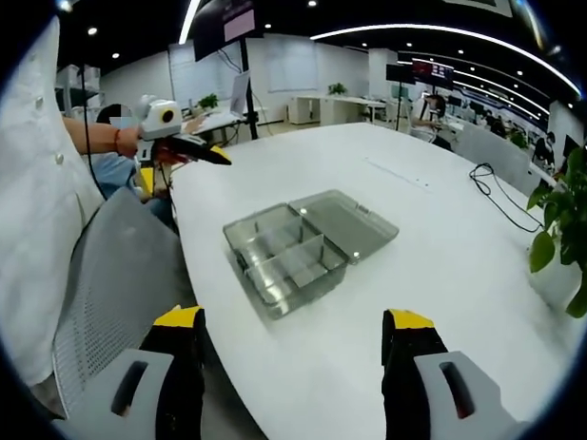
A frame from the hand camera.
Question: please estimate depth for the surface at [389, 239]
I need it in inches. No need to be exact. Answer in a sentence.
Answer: The distance from the camera to the surface at [389, 239] comes out to 11 inches.

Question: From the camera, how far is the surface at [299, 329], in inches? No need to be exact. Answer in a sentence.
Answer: As far as I can tell, the surface at [299, 329] is 8 inches from the camera.

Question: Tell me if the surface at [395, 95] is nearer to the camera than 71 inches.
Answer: No.

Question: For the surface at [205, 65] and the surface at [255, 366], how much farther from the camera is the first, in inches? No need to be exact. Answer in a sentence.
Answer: The depth of the surface at [205, 65] exceeds that of the surface at [255, 366] by 129 inches.

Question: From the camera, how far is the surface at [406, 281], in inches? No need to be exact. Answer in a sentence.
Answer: The range from the camera to the surface at [406, 281] is 10 inches.

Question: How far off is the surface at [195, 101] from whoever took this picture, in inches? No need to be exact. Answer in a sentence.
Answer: In camera coordinates, the surface at [195, 101] has a depth of 151 inches.

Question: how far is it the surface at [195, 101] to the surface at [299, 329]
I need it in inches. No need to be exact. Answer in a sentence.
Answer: As the crow flies, the surface at [195, 101] to the surface at [299, 329] is 207 inches.

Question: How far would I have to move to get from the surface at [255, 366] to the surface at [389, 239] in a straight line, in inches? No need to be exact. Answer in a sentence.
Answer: In the real scene, the surface at [255, 366] and the surface at [389, 239] are separated by 10 inches, point to point.

